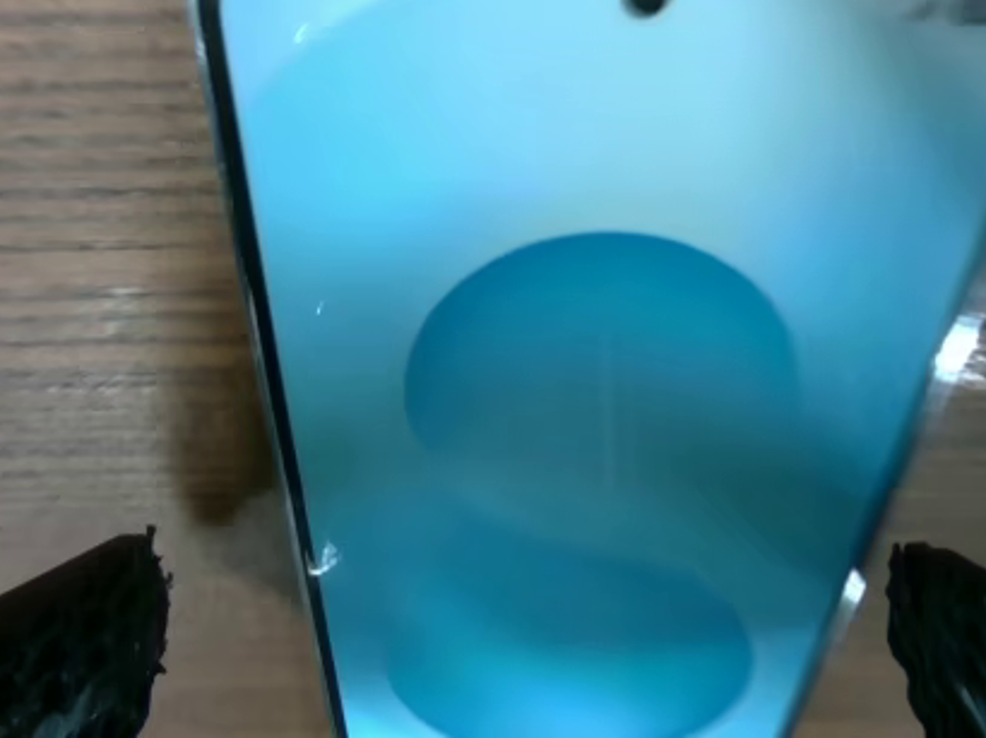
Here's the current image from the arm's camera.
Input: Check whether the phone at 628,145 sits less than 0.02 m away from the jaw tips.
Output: No
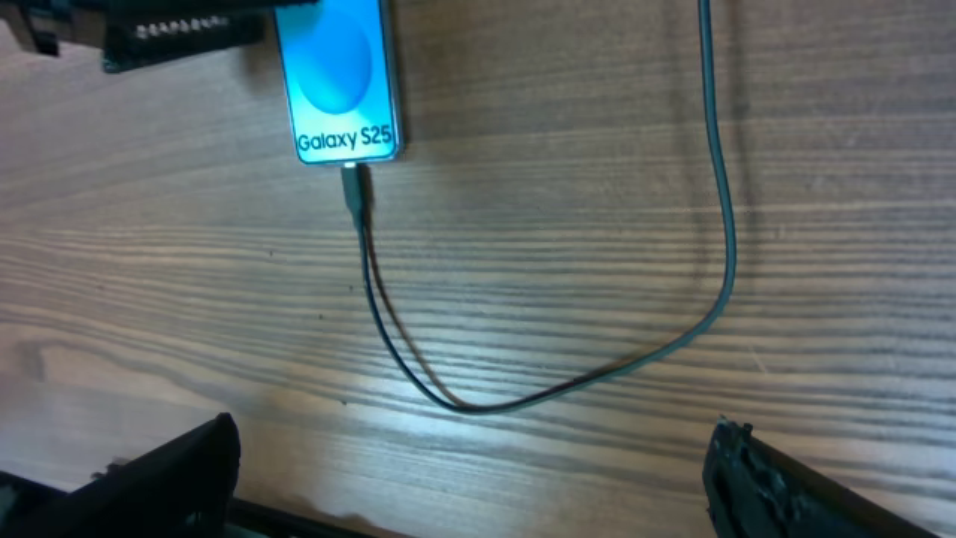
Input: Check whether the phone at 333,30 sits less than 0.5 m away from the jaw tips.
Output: Yes
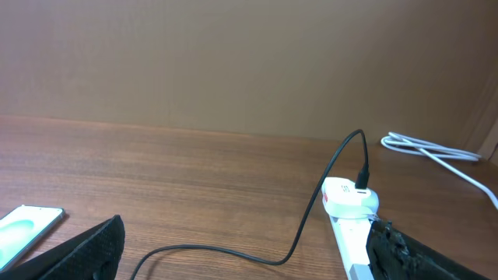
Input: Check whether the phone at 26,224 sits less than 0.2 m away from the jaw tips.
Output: No
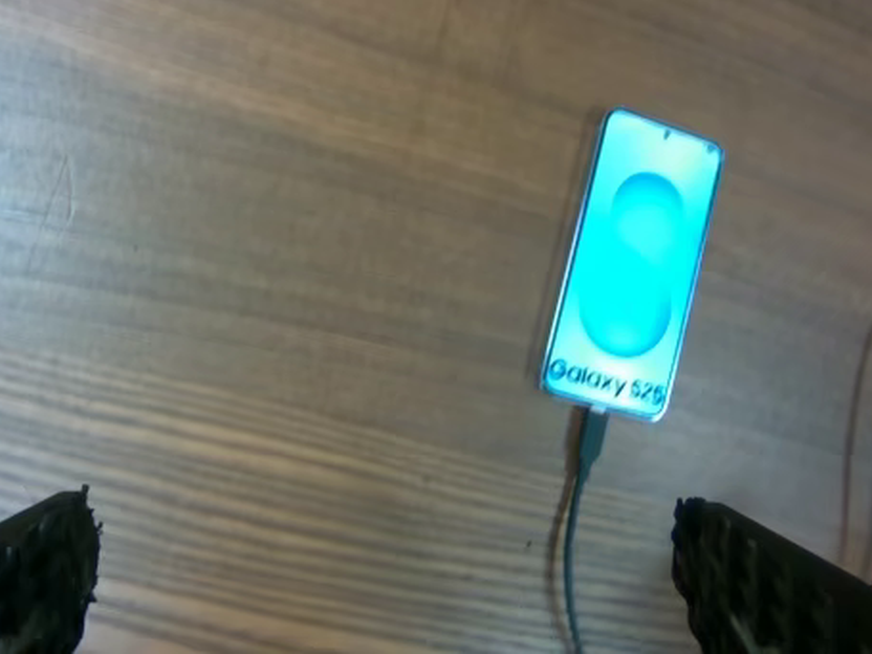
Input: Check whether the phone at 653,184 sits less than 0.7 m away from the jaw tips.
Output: Yes
